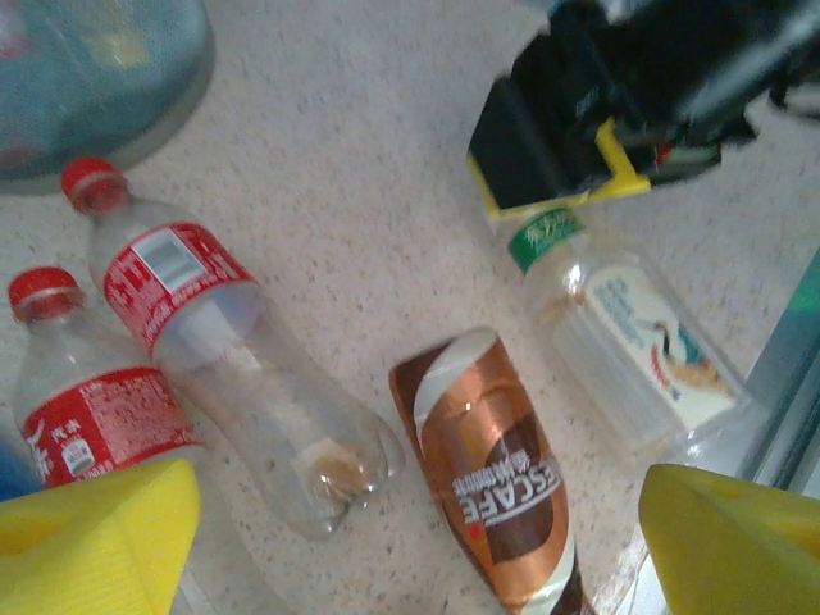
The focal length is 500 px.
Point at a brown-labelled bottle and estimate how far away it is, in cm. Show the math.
Location: (501, 468)
Endpoints: (442, 507), (555, 458)
Size in the image = sqrt((555 - 442)^2 + (507 - 458)^2) = 123 px
True size ≈ 5.2 cm
Distance = focal length * true size / size in the image = 500 * 5.2 / 123 = 21.1 cm
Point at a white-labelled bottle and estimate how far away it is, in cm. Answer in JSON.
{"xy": [628, 347], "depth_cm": 21.6}
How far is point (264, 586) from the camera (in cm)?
21.8
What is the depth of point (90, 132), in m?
0.289
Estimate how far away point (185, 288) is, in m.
0.226
